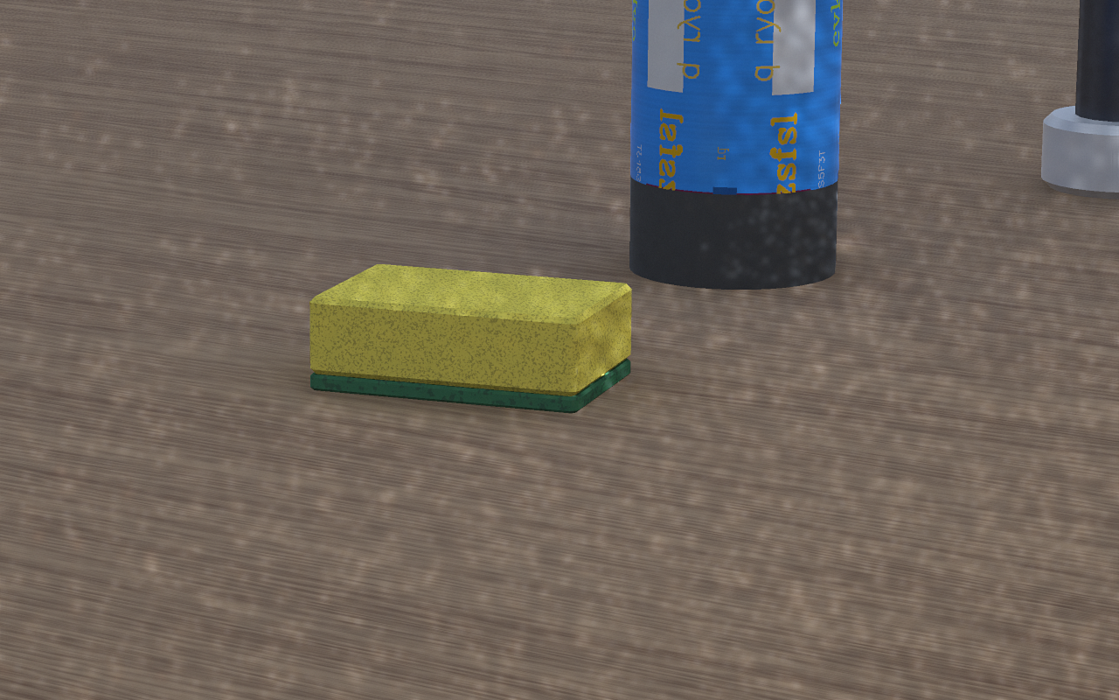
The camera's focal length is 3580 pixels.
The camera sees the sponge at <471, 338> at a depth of 1.28 meters.
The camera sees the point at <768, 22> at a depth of 1.46 meters.
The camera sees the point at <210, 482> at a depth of 1.18 meters.
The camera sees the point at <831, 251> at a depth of 1.51 meters.
